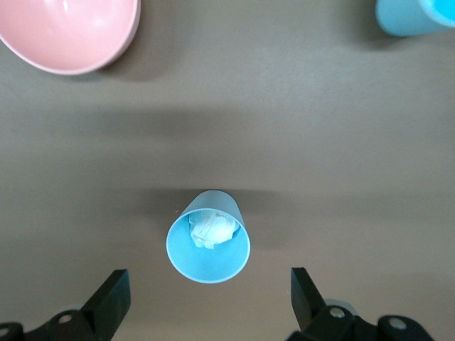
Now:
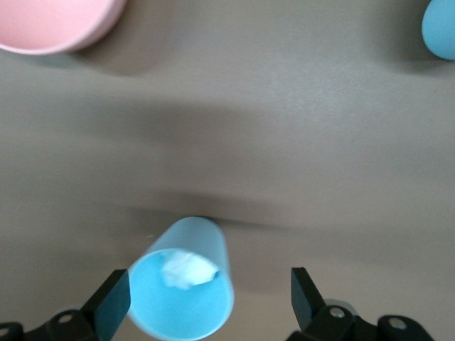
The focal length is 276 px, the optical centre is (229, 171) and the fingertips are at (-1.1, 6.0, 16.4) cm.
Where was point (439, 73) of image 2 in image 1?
[397, 48]
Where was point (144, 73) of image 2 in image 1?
[157, 77]
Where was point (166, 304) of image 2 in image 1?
[197, 260]
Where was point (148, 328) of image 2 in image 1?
[186, 276]
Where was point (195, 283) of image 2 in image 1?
[218, 242]
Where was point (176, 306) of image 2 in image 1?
[205, 260]
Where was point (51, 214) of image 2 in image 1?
[89, 204]
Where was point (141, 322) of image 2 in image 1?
[181, 272]
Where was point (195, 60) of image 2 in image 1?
[197, 61]
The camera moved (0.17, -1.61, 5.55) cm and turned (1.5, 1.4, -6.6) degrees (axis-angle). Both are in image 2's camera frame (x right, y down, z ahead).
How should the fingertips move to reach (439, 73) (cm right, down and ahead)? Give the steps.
In image 1: (397, 48)
Lens distortion: small
With the camera's turn undone = (397, 48) rotated by (-1.5, -1.4, 6.6) degrees = (398, 77)
Disparity in x = 398 - 439 = -41 px
Pixels from centre = 398 - 229 = 169 px
Depth = (focal length * move right - pixels from centre * move ahead) / disparity = (276 * 0.17 - 169 * 5.55) / (-41) = (46.92 - 937.95) / (-41) = -891.03 / (-41) = 21.7 cm
Right of the camera ≈ 16.8 cm
Down from the camera ≈ -7.8 cm
From the fingertips = (right, down, depth) - fingertips = (16.8, -7.8, 21.7) - (-1.1, 6.0, 16.4) = (17.9, -13.8, 5.3) cm
If I closed now, would that point be between the fingertips? no
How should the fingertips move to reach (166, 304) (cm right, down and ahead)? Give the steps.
In image 1: (197, 260)
Lens distortion: small
With the camera's turn undone = (197, 260) rotated by (-1.5, -1.4, 6.6) degrees = (179, 264)
Disparity in y = 264 - 304 = -40 px
Pixels from centre = 264 - 171 = 93 px
Depth = (focal length * move down - pixels from centre * move ahead) / disparity = (276 * (-1.61) - 93 * 5.55) / (-40) = (-444.36 - 516.15) / (-40) = -960.51 / (-40) = 24.0 cm
Right of the camera = (x - centre x) * depth / focal length = (166 - 229) * 24.0 / 276 = -5.5 cm
Down from the camera = (y - centre y) * depth / focal length = (304 - 171) * 24.0 / 276 = 11.6 cm
From the fingertips = (right, down, depth) - fingertips = (-5.5, 11.6, 24.0) - (-1.1, 6.0, 16.4) = (-4.4, 5.6, 7.6) cm
If I closed now, would that point be between the fingertips? no
